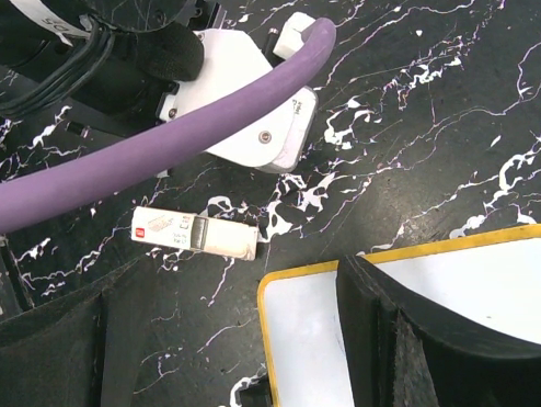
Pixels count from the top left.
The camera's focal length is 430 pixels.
Calculate the distance from the surface at (262, 94) to the surface at (375, 199). [cm]
=> 25.6cm.
Judge whether the surface at (379, 161) lies more than 70cm away from the camera. True or false?
=> False.
What is the Euclidean distance between the surface at (64, 48) and the surface at (403, 81) (cm)?
=> 24.7cm.
How far from the camera would you say the surface at (64, 48) is (cm)?
=> 18.0cm.
What's the camera-distance offset of the surface at (527, 80) beyond the surface at (262, 94) (cm)?
=> 22.5cm.
Distance from the surface at (527, 80) to the surface at (326, 341) (cm)?
=> 23.6cm.
In terms of depth, which comes first from the camera: the surface at (326, 341) or the surface at (375, 199)?
=> The surface at (326, 341).
Give the depth of the surface at (403, 81) relative to the camera. [cm]
=> 33.6cm.
